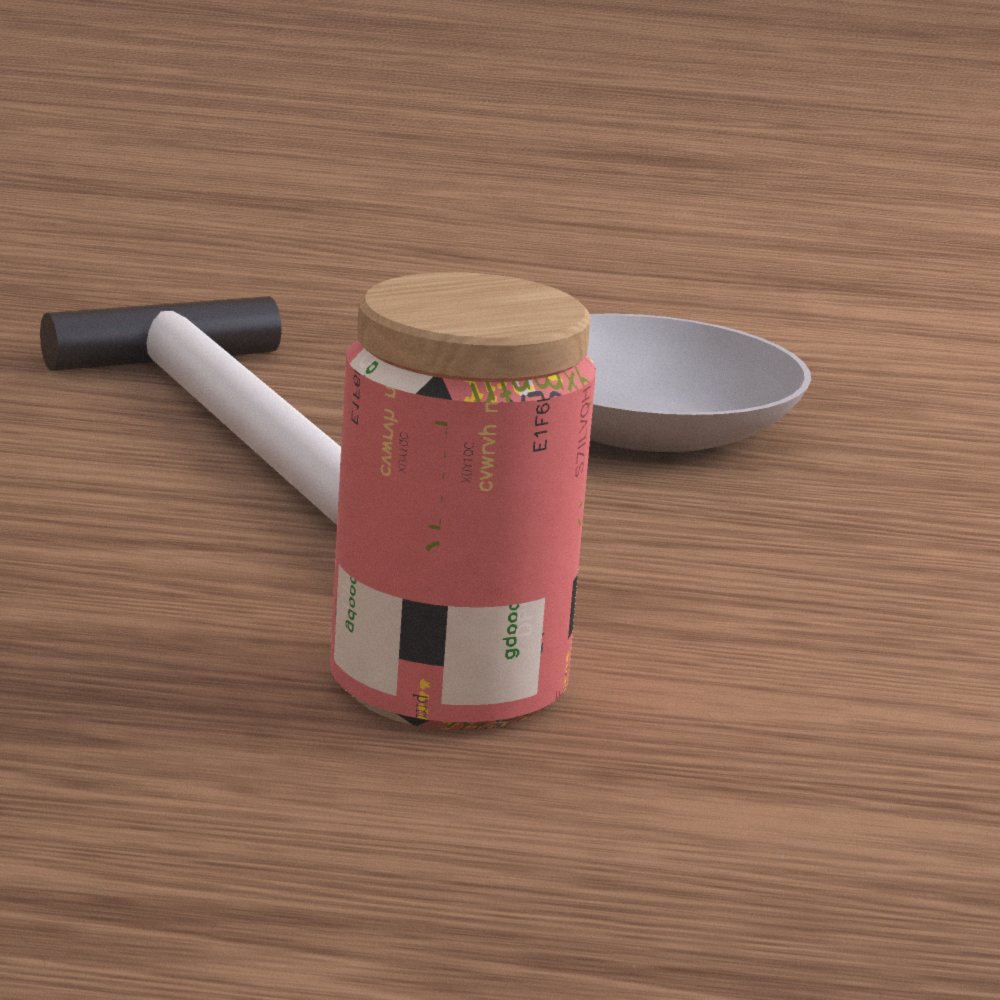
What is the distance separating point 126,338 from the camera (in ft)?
3.91

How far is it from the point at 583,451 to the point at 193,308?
1.305 ft

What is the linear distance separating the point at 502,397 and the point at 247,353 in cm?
42.3

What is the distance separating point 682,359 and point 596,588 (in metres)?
0.25

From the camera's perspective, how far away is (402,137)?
1.67 meters

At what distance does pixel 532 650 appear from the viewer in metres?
0.87

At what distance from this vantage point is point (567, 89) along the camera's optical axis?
72.79 inches

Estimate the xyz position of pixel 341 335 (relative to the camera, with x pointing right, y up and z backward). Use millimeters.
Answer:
(-78, 81, -1272)

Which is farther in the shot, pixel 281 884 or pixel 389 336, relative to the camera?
pixel 389 336

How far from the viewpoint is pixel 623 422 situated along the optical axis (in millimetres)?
1104

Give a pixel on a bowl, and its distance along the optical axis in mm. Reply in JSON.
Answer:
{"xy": [686, 382], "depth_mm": 1214}

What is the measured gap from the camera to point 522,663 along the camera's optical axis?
2.838 feet

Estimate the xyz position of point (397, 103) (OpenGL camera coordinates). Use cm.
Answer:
(-7.0, 27.1, -176.7)

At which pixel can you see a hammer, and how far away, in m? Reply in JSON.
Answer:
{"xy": [207, 374], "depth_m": 1.137}

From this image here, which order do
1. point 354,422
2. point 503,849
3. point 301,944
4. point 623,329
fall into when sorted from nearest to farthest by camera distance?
point 301,944 < point 503,849 < point 354,422 < point 623,329

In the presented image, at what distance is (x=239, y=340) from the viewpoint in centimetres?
121.8

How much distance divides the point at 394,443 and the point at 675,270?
612 mm

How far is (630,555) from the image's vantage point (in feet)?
3.38
